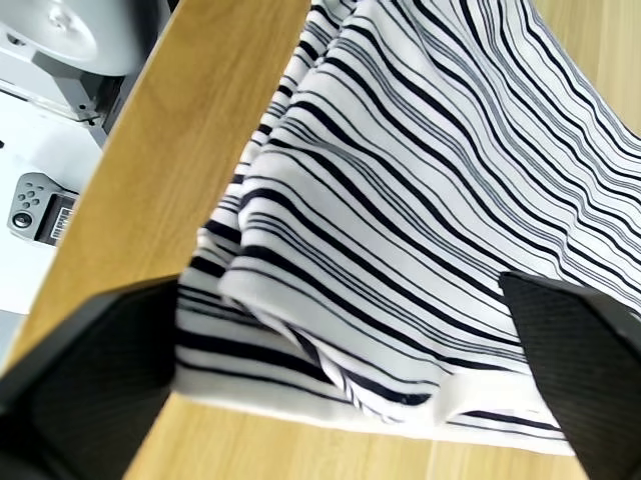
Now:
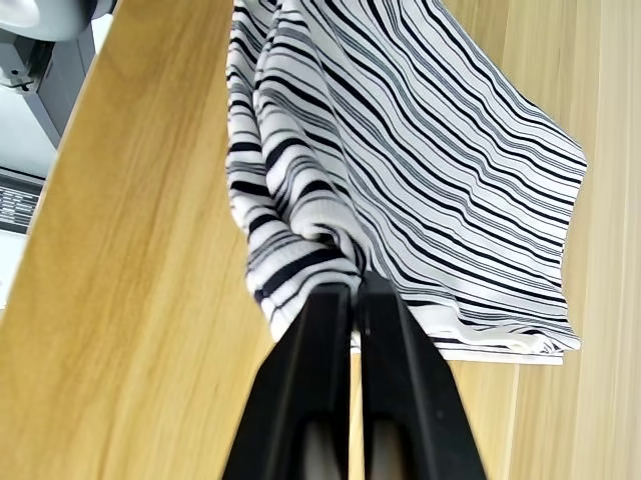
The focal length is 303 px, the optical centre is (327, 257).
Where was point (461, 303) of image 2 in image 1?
hidden
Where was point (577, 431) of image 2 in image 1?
out of view
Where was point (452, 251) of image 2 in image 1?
hidden
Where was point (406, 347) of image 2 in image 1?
on the gripper
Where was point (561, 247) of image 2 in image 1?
out of view
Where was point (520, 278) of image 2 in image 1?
out of view
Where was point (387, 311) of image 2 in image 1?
on the gripper
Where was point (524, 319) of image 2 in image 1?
out of view
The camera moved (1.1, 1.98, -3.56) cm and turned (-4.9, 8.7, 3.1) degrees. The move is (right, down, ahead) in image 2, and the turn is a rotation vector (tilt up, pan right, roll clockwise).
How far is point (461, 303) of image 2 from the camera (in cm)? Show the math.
Match in image 1: hidden, so can't triangulate
Estimated depth ≈ 22.8 cm
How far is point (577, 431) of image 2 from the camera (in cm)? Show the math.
Match in image 1: out of view, so can't triangulate
Estimated depth ≈ 36.2 cm
